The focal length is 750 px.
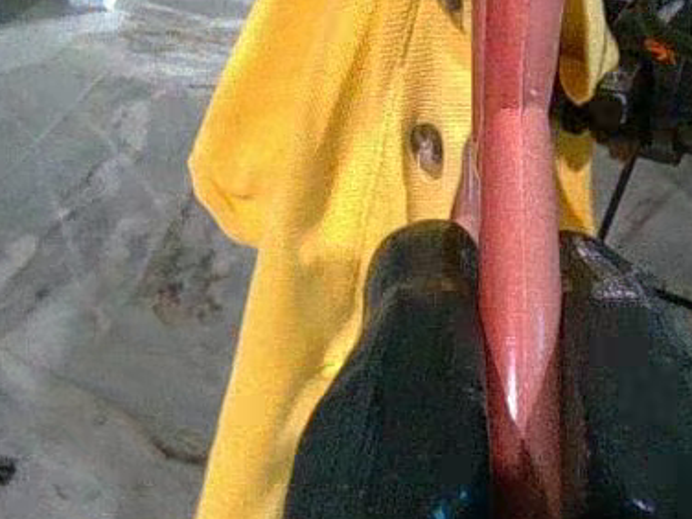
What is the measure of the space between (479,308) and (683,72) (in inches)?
8.13

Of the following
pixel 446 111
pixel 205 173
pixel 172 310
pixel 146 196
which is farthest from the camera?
pixel 146 196

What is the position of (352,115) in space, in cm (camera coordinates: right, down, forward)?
(0.2, -2.9, 15.1)

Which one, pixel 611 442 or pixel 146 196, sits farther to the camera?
pixel 146 196

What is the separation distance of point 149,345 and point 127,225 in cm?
26.6

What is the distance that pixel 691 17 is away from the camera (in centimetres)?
23.5

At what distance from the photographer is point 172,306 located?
3.789 feet

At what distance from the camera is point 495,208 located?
76 mm

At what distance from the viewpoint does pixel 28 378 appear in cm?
103.4

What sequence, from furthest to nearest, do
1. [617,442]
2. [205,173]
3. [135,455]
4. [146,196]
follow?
[146,196] → [135,455] → [205,173] → [617,442]

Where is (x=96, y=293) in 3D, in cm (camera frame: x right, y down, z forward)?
(-35.8, 4.7, 115.6)

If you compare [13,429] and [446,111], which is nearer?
[446,111]

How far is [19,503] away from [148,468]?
13.7cm

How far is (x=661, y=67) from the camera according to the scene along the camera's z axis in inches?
9.60

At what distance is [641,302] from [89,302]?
114.1cm

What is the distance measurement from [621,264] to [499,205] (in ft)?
0.052

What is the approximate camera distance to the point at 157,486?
94.3cm

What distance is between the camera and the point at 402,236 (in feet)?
0.279

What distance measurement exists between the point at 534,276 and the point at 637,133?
0.711 feet

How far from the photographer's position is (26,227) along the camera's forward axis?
124.4 centimetres

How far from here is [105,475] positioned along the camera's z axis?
95.0 centimetres

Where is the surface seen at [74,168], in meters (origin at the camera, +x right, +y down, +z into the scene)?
(-0.467, -0.161, 1.376)

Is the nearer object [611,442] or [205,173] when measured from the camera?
[611,442]
